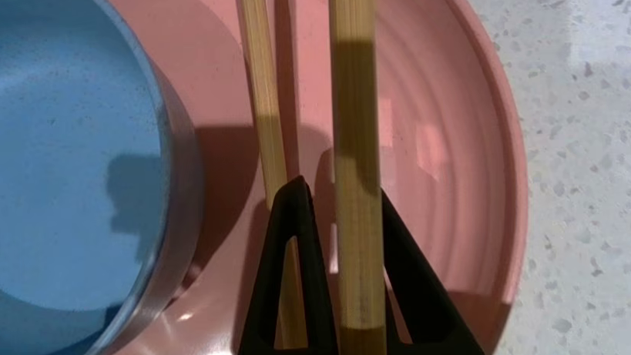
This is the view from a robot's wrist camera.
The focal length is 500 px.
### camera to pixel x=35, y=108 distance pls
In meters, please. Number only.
0.169

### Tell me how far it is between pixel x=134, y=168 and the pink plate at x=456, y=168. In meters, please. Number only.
0.102

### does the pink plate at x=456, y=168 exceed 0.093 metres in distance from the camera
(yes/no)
yes

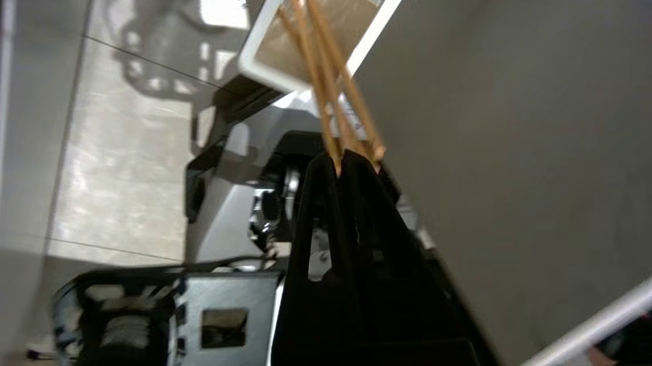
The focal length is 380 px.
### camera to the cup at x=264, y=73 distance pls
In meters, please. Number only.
0.267

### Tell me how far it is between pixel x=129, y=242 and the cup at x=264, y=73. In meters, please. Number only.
1.023

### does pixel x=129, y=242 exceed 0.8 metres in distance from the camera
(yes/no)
yes

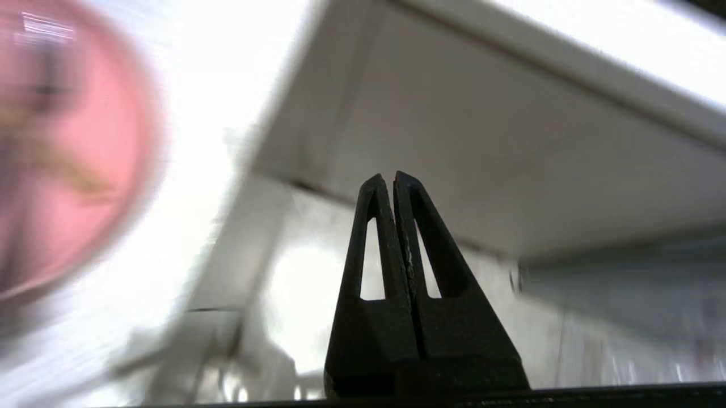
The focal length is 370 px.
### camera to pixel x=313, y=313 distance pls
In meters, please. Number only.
1.060

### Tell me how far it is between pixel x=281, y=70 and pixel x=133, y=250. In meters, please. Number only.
0.148

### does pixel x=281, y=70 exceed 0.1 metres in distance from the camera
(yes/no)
yes

